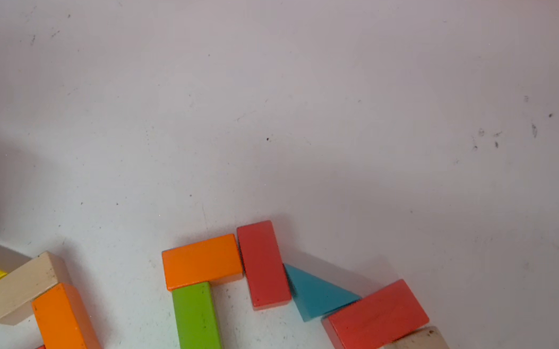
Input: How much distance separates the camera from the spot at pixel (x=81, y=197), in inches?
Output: 12.5 inches
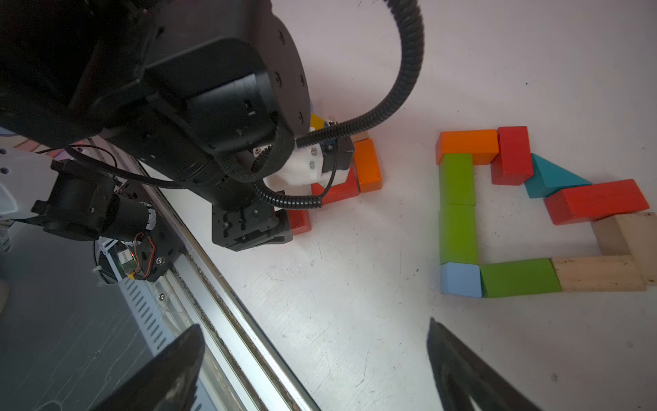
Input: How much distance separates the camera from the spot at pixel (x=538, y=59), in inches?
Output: 12.9 inches
